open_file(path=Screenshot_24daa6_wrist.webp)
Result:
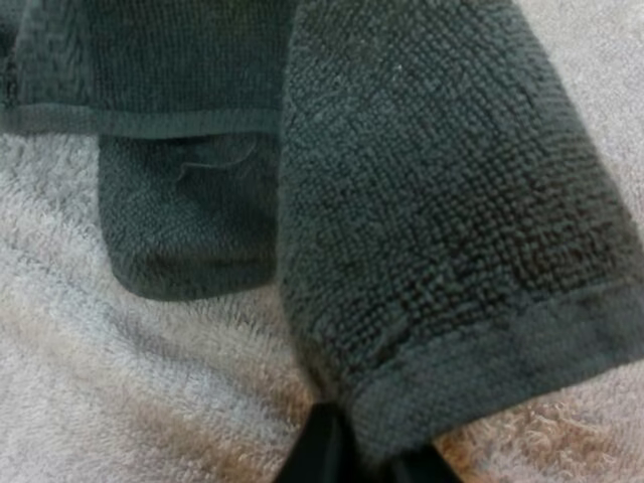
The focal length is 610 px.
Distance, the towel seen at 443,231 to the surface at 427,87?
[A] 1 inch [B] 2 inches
A
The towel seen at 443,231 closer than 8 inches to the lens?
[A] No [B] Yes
B
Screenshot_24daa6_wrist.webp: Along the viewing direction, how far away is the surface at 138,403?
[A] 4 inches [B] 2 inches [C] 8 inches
C
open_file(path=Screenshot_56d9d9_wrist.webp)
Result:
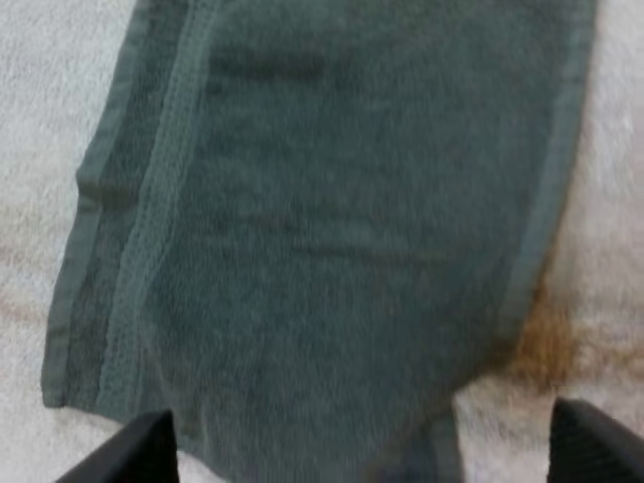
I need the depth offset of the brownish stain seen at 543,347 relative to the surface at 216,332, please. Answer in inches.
-2 inches
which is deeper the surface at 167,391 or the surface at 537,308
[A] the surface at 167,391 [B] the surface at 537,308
A
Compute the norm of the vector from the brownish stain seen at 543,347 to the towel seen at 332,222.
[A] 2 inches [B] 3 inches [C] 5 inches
C
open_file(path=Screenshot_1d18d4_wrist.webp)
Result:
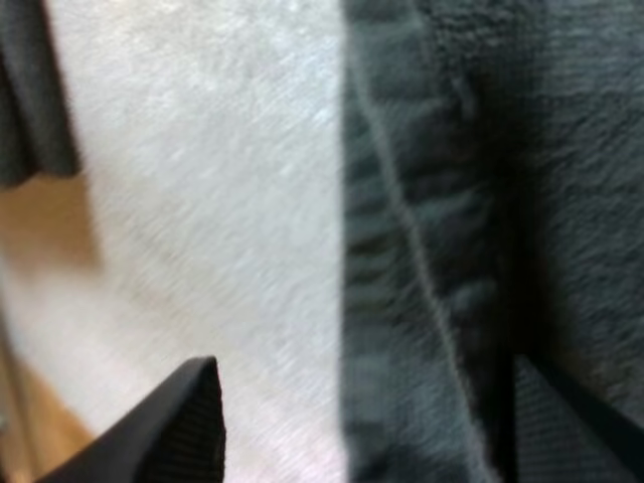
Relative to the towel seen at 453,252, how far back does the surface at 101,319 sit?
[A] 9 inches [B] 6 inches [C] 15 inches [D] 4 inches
A
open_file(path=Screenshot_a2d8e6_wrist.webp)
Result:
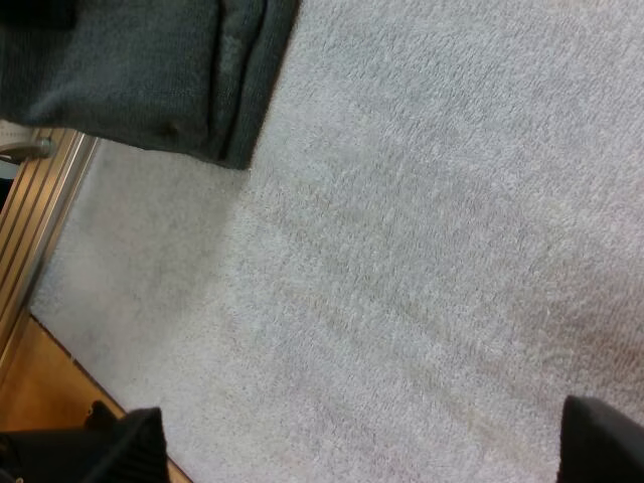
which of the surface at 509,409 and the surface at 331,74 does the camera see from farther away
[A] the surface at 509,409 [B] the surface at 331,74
B
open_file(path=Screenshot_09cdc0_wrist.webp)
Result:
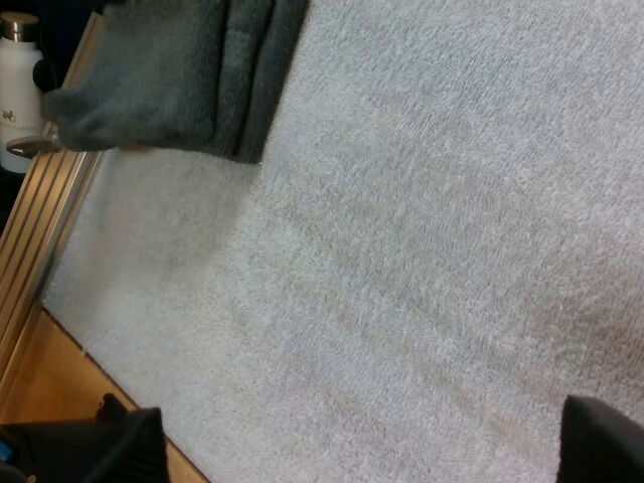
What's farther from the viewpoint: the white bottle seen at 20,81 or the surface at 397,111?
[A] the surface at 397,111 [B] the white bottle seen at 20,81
B
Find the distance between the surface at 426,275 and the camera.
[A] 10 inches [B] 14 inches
B
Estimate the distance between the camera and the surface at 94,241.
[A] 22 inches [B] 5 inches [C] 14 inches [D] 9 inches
A
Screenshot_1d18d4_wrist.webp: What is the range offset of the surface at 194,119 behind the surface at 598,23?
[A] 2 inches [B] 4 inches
B
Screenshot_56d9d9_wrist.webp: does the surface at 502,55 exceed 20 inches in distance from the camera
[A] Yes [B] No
B
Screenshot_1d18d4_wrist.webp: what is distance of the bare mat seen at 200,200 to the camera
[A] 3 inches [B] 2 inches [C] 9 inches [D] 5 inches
C
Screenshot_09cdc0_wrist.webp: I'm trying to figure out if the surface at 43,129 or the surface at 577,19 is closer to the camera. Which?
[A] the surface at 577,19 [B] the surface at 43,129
A
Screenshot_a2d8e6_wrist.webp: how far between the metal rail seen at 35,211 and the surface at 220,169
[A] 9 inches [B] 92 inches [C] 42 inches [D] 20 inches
A
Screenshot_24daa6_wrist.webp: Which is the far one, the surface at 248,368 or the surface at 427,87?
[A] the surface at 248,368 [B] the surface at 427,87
A
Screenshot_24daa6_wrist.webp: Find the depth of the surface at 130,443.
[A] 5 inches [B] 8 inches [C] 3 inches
B
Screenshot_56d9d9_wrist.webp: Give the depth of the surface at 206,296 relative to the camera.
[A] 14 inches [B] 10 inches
A
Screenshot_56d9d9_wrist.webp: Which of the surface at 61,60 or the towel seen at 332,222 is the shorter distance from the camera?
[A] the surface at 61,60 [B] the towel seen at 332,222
B
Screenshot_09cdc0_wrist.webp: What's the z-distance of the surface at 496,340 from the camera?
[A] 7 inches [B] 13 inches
B
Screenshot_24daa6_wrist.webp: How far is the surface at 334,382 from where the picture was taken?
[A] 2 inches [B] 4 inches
B
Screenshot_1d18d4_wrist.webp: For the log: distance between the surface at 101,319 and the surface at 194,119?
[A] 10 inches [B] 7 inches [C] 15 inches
B
